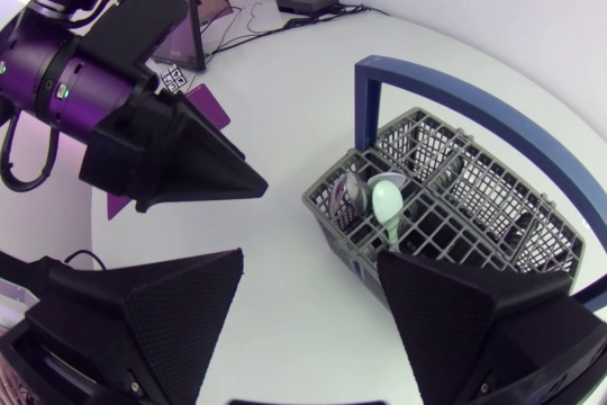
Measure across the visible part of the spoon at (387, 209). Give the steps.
Real size ≈ 3.6 cm
Edge pixels: (387, 180), (387, 231)
Size in the image = 231 - 180 = 51 px
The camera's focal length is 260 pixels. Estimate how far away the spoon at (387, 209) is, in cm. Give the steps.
Depth = focal length · real size / size in the image = 260 · 3.6 / 51 = 18.4 cm
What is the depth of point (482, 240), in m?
0.149
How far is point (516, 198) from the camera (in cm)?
16.0
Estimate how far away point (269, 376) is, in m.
0.229
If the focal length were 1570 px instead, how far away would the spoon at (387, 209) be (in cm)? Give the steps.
Depth = focal length · real size / size in the image = 1570 · 3.6 / 51 = 110.8 cm
